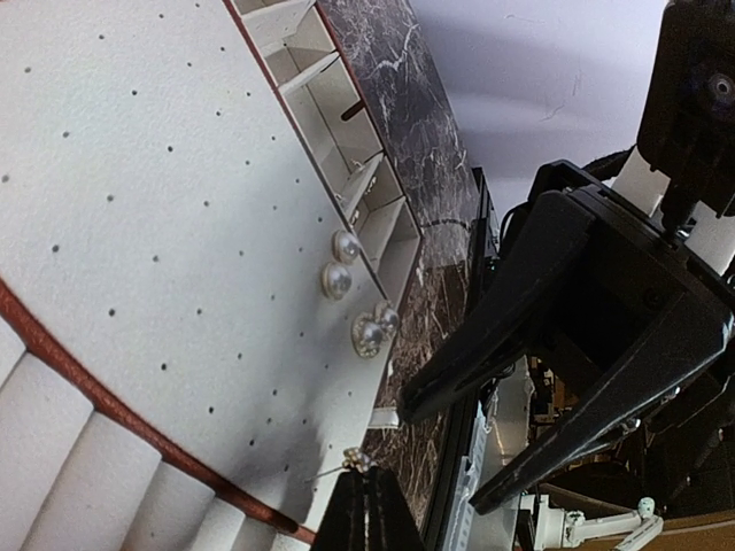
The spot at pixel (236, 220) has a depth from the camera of nine centimetres.
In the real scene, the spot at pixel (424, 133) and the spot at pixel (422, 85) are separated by six centimetres, point to point.
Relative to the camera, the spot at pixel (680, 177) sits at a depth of seven centimetres.
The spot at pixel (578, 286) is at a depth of twelve centimetres.
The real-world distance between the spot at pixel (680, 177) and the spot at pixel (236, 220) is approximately eleven centimetres.
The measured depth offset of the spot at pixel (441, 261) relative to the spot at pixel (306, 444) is twenty centimetres.
